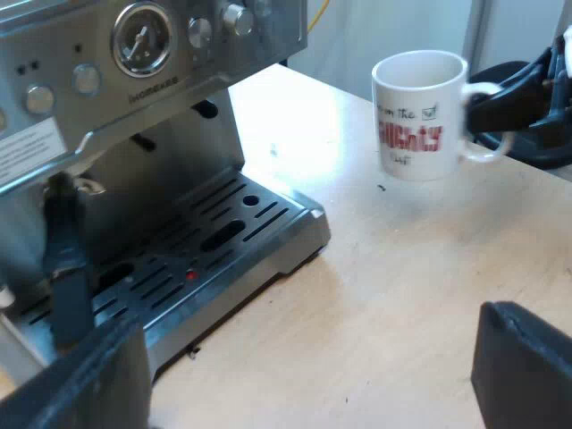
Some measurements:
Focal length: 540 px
Guess how far the pale wooden table located at <393, 296> is from the lens.
Answer:
Around 0.54 meters
What is the distance between the camera and the tabletop located at <375, 314>?
Answer:
Around 0.53 meters
How far into the scene is the machine located at <134, 107>, counting from the camera?
Answer:
Around 0.35 meters
Could you figure out which of the mug located at <418, 111> and the plain whitish wall located at <393, 28> is farther away?
Answer:
The plain whitish wall
Camera-to-point <373, 214> range?
Answer:
Around 0.64 meters
